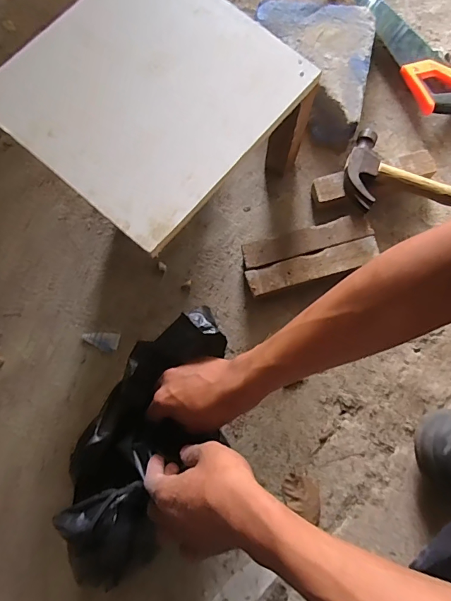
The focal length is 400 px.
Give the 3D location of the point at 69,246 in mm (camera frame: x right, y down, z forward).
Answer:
(-240, -86, 650)

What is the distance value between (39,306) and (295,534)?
0.490m

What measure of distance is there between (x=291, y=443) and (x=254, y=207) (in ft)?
1.185

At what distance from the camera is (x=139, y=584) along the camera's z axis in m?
0.545

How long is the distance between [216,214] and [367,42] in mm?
377

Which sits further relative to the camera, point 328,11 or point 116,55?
point 328,11

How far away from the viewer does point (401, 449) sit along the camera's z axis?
0.559 metres

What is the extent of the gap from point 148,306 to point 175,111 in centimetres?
28.6

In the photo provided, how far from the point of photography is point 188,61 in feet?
1.512

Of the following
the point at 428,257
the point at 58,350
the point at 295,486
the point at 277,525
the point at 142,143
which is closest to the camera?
the point at 428,257

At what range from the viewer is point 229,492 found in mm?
329

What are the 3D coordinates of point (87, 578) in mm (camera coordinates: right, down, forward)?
(-136, 276, 445)

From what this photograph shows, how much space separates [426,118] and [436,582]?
0.660 meters

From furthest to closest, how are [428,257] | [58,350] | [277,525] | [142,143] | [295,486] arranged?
[58,350] → [295,486] → [142,143] → [277,525] → [428,257]

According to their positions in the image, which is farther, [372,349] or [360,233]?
[360,233]

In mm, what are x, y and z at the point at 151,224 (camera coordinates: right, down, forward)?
(-76, -81, 428)

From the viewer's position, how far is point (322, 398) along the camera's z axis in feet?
1.906

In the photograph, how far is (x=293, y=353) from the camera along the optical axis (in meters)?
0.354

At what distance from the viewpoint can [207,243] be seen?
0.640 metres

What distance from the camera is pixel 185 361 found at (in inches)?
17.70

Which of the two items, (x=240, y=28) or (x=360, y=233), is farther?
(x=360, y=233)

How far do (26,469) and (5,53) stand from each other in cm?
70.2

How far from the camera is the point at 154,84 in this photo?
461mm
